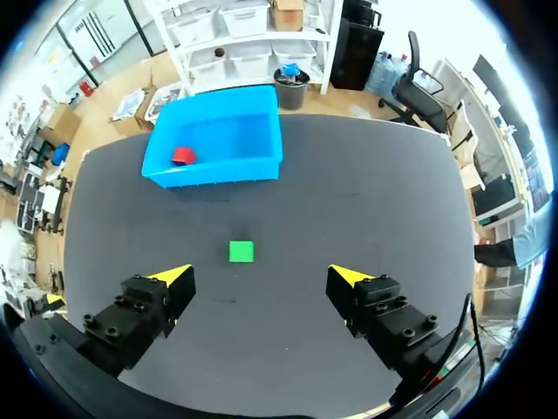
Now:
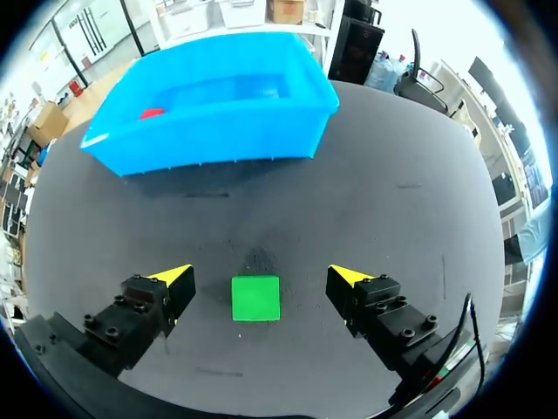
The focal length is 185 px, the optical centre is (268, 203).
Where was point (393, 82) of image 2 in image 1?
[393, 83]
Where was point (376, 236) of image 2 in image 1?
[312, 226]
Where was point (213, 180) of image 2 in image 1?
[223, 193]
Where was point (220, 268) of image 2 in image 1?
[226, 239]
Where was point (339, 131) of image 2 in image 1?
[299, 160]
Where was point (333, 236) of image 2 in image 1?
[285, 224]
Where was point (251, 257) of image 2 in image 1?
[241, 234]
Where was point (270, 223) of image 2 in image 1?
[252, 217]
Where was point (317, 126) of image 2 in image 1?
[274, 167]
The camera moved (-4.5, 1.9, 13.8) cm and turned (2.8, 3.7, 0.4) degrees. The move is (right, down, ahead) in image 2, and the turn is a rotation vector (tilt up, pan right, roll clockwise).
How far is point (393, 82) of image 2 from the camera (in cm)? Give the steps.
Same point in image 1: (393, 83)
Lens distortion: too large to triangulate
Estimated depth ≈ 106.4 cm
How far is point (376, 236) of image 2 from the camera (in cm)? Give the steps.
Same point in image 1: (312, 226)
Lens distortion: too large to triangulate
Estimated depth ≈ 14.3 cm
